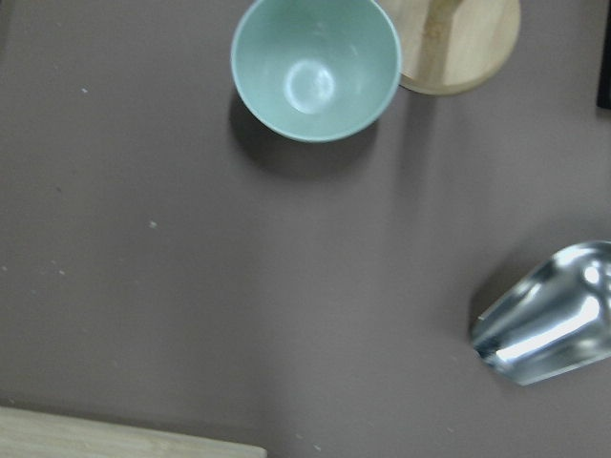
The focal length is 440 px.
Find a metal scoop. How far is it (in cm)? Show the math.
Position in the image: (546, 329)
Endpoints: (533, 270), (568, 371)
Size in pixels = sqrt((568 - 533)^2 + (371 - 270)^2) = 107 px
Actual size: about 9.0 cm
Depth = focal length * actual size / size in pixels = 440 * 9.0 / 107 = 37.0 cm
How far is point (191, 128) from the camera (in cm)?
40.0
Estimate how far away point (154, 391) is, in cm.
38.5
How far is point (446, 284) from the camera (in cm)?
39.8
